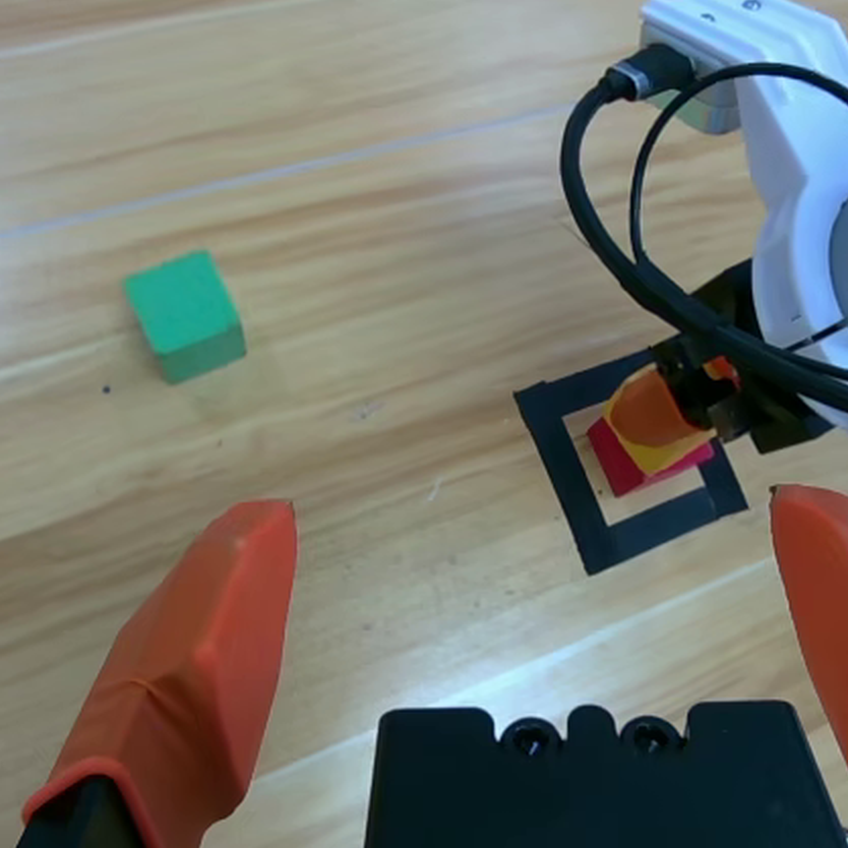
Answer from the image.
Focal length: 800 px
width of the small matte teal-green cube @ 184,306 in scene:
0.039 m
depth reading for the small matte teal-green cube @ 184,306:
0.354 m
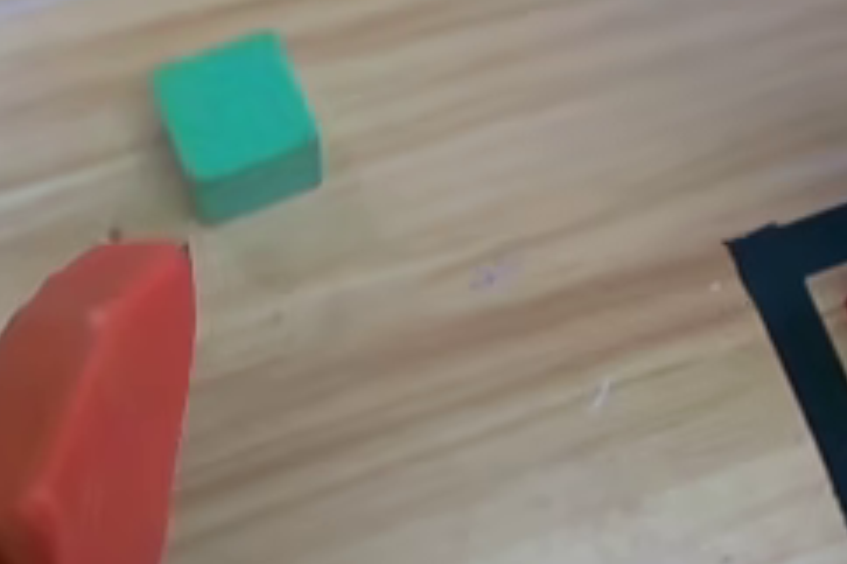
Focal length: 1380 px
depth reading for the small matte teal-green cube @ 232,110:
0.415 m
